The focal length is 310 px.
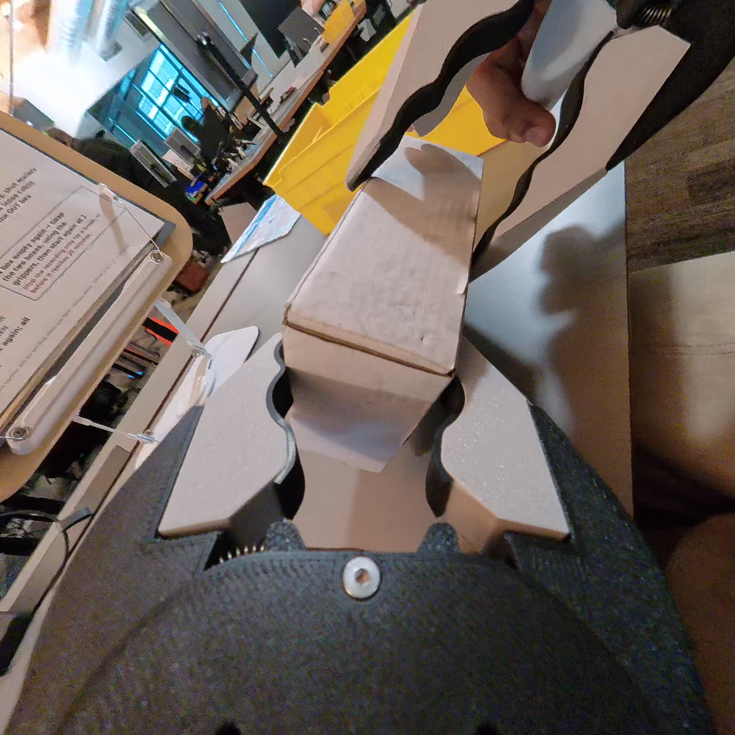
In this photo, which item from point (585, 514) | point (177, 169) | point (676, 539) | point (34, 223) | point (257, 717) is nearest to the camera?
point (257, 717)

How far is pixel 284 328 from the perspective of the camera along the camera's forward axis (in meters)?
0.093

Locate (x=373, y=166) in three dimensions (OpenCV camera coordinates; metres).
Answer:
(0.003, -0.088, 0.136)

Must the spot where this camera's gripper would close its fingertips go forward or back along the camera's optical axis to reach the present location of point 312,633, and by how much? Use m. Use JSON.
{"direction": "back", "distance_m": 0.108}

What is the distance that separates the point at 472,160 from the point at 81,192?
37.6cm

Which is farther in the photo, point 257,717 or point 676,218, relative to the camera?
point 676,218

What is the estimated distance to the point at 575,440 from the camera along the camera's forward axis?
14.4 cm

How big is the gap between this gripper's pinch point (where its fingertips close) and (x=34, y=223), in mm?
352

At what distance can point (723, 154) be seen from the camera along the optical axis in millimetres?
909

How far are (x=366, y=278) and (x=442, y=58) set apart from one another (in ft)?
0.301

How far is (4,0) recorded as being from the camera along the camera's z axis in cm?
356.7

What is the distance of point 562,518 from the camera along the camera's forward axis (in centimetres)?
6.3

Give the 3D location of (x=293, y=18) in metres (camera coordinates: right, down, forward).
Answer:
(-0.666, -3.139, 2.774)

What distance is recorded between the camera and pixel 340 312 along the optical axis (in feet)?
0.299

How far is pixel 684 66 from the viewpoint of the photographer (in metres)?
0.105

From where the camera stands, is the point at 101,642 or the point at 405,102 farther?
the point at 405,102

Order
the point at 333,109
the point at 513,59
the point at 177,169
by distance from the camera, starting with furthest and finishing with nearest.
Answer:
the point at 177,169 → the point at 333,109 → the point at 513,59

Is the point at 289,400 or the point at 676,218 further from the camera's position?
the point at 676,218

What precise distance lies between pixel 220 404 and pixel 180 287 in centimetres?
489.2

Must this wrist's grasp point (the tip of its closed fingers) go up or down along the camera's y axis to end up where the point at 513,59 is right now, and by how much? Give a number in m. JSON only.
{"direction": "up", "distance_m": 0.139}

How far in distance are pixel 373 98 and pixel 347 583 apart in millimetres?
366

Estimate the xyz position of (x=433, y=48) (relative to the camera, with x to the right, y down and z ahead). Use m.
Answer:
(0.024, -0.118, 0.115)

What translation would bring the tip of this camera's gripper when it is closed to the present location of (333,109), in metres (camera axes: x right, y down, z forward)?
(-0.052, -0.385, 0.325)

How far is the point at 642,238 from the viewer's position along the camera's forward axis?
92.4cm

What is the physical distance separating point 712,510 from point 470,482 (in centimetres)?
24.7

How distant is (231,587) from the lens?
0.160ft

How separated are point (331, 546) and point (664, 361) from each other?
0.846 ft
